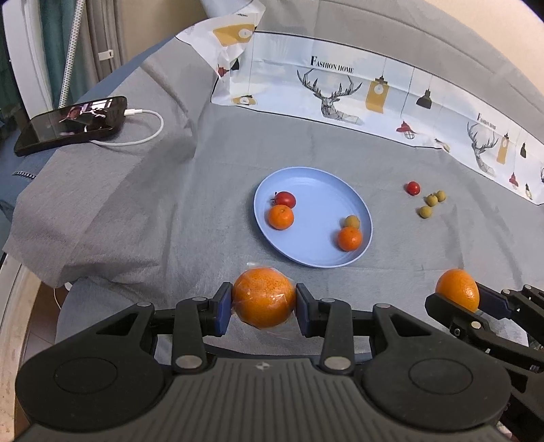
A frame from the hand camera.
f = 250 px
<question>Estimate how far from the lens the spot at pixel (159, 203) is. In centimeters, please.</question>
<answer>32.4 centimeters.</answer>
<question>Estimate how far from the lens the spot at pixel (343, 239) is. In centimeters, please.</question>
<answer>36.7 centimeters.</answer>
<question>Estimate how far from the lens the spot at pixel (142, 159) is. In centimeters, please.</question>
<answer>26.2 centimeters.</answer>
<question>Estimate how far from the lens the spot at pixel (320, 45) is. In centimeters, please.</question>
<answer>54.8 centimeters.</answer>
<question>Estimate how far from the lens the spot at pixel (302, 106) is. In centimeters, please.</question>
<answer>61.7 centimeters.</answer>
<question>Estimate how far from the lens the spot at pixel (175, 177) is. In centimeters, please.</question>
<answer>38.5 centimeters.</answer>
